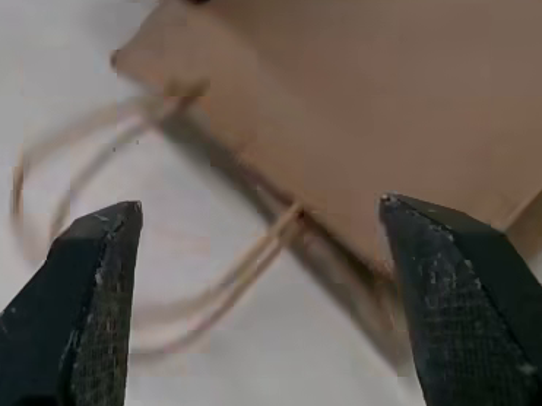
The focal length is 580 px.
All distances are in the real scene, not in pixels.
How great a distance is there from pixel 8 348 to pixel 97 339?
0.036 feet

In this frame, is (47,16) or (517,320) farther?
(47,16)

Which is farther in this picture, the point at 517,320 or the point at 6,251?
the point at 6,251

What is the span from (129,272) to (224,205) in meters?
0.180

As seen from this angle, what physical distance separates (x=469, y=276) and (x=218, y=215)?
197 mm

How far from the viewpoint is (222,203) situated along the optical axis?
0.268 metres

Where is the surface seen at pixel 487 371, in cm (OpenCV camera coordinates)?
(2.5, 1.9, 7.1)

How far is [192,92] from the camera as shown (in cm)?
25.6

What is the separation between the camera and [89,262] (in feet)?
0.237

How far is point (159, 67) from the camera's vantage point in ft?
0.881

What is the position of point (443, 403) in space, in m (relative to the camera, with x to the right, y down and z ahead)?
(0.023, 0.027, 0.082)

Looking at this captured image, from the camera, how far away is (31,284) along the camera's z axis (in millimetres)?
69

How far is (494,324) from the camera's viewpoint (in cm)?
6.9

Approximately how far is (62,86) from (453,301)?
0.283 metres

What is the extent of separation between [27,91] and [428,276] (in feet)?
0.933

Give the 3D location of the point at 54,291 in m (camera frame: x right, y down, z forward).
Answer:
(-0.026, 0.011, 0.067)

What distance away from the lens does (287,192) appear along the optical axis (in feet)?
0.743

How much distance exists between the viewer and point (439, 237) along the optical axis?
0.275 feet

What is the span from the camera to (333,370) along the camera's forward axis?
0.741 ft
